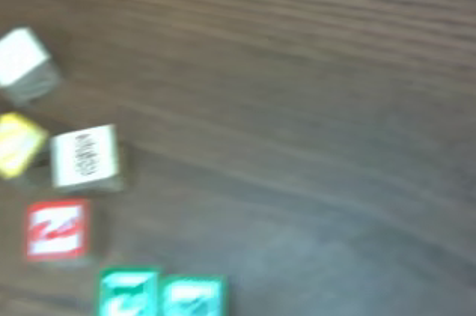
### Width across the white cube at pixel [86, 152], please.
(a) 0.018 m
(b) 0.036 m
(b) 0.036 m

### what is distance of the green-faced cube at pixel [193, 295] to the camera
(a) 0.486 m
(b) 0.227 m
(b) 0.227 m

